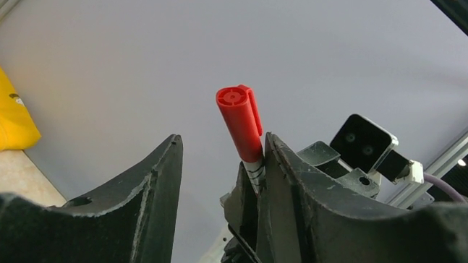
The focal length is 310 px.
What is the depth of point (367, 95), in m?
0.736
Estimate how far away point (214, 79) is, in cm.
76.7
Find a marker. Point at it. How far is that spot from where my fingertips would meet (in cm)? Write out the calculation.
Where the fingertips would meet: pixel (222, 141), depth: about 14.9 cm
Marker: pixel (236, 100), depth: about 11.3 cm
Forward = object depth - fingertip depth = 11.3 - 14.9 = -3.6 cm
Right of the fingertips: about 0.5 cm
Down from the fingertips: about -1.9 cm
Distance = sqrt(forward^2 + right^2 + down^2) = sqrt((-3.6)^2 + 0.5^2 + (-1.9)^2) = 4.1 cm
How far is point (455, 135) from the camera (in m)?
0.722
